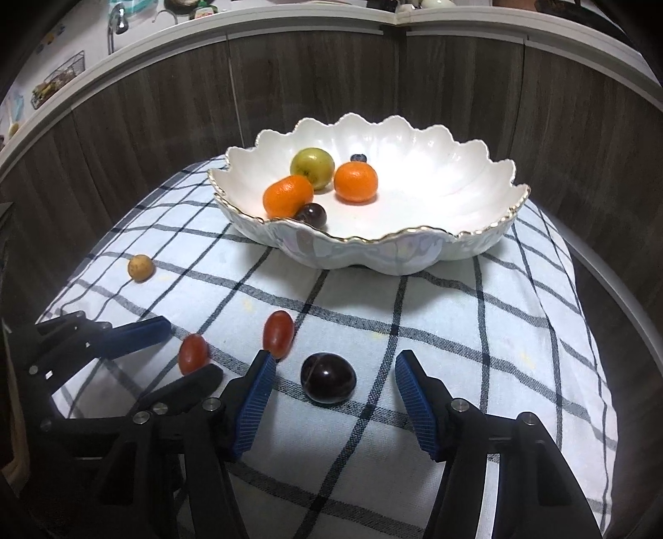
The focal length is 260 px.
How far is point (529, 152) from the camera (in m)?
0.33
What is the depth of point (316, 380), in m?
0.11
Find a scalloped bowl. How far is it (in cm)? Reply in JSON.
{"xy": [373, 252], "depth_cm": 12.7}
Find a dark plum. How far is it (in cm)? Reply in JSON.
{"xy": [328, 383], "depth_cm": 11.1}
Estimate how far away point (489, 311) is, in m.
0.15
